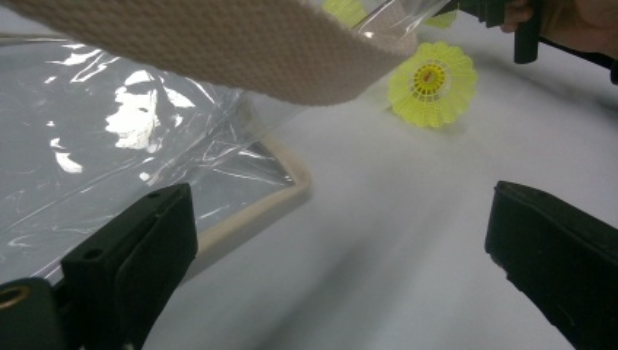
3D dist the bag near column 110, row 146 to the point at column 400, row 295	178 millimeters
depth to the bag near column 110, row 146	182 millimeters
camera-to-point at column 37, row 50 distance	233 millimeters
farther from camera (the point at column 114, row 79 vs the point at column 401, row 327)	the point at column 114, row 79
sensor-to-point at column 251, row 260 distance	151 millimeters
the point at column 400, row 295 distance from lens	153 millimeters
